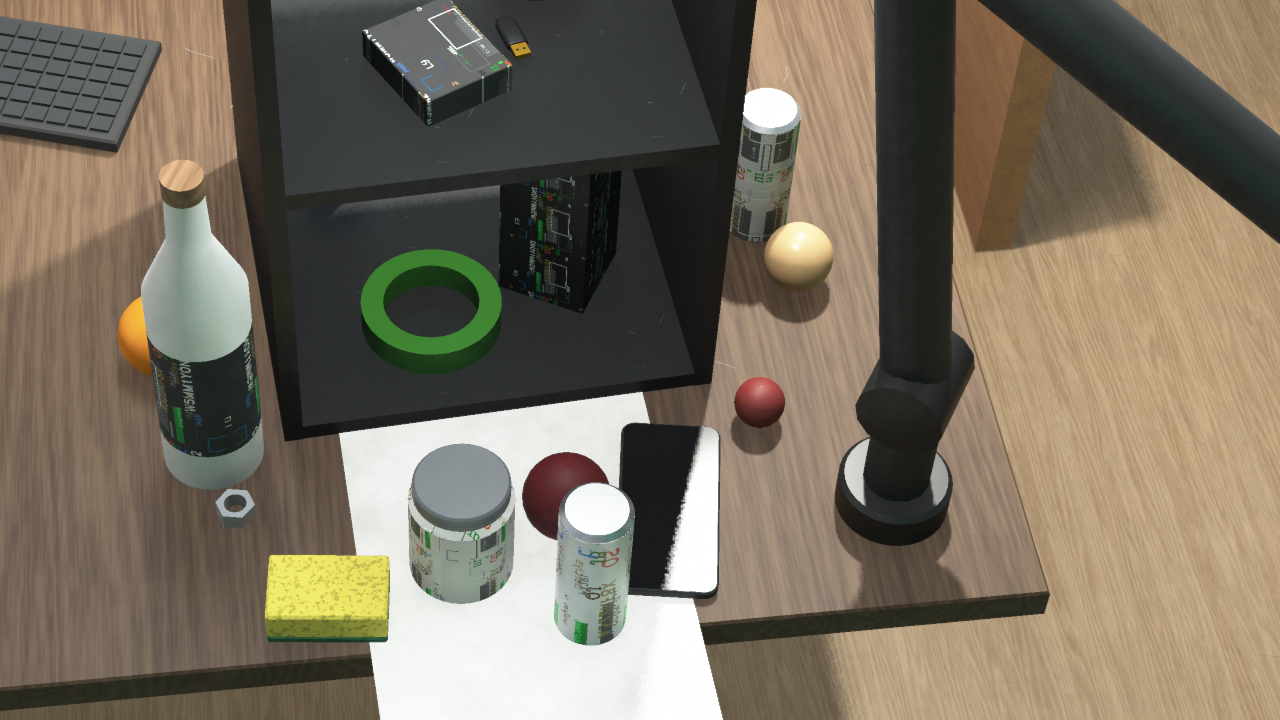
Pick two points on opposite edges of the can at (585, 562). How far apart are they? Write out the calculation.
Physical size ≈ 5.1 cm
Endpoints: (556, 560), (629, 567)
Size in the image = √((629 − 556)² + (567 − 560)²) = 73 px
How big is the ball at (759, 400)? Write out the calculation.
Physical size ≈ 3.9 cm
Endpoints: (759, 377), (759, 427)
Size in the image = 427 − 377 = 50 px
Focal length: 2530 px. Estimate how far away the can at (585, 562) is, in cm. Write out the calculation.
Depth = focal length × physical size ÷ size in the image = 2530 × 5.1 ÷ 73 = 176.8 cm
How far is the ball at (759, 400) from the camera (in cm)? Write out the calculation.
Depth = focal length × physical size ÷ size in the image = 2530 × 3.9 ÷ 50 = 197.3 cm
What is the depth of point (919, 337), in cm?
176.6
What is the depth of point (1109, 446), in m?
2.903
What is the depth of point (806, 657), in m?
2.693
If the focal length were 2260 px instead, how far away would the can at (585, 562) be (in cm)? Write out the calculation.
Depth = focal length × physical size ÷ size in the image = 2260 × 5.1 ÷ 73 = 157.9 cm
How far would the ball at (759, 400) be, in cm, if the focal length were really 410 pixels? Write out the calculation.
Depth = focal length × physical size ÷ size in the image = 410 × 3.9 ÷ 50 = 32.0 cm
